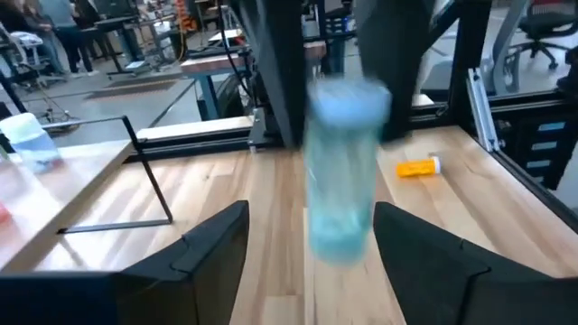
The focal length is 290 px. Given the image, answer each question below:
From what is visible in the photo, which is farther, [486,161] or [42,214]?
[486,161]

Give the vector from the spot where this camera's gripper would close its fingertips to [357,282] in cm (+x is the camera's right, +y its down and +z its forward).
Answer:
(6.2, 10.9, 20.9)

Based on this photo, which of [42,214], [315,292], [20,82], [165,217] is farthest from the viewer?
[20,82]

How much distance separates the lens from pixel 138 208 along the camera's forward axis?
49.1 centimetres

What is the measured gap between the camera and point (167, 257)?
64 millimetres

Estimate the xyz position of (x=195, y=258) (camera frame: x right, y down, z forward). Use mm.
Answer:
(-21, 20, 64)

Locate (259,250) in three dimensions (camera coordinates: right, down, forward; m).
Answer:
(-0.040, 0.110, 0.377)

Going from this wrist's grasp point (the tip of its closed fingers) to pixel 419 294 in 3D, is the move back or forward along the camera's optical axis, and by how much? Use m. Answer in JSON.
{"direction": "back", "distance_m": 0.032}

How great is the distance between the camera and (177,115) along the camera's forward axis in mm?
3302

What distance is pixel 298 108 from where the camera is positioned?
3.76 inches

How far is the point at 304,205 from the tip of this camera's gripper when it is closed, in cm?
33.3

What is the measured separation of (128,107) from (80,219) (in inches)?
149.92

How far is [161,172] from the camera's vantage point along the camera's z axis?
1.923ft

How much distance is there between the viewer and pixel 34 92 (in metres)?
4.242

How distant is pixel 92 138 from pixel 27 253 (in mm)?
3436

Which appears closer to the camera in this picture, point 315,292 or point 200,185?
point 315,292

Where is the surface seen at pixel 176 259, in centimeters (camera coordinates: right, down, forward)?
(-2.5, 2.0, 6.3)

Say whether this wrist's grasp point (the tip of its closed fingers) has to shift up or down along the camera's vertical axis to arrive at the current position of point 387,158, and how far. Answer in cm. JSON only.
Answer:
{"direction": "up", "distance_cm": 3.1}

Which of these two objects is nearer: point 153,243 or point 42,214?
point 42,214

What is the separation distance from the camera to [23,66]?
4057 millimetres

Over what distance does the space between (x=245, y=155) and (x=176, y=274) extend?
54.5cm

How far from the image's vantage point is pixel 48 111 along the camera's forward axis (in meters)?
3.814

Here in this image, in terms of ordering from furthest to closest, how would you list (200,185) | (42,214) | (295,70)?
(200,185) > (42,214) > (295,70)

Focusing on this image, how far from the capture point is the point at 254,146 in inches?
23.29

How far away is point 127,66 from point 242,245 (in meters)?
6.056

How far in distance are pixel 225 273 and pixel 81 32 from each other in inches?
233.67

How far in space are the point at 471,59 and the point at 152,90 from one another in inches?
179.84
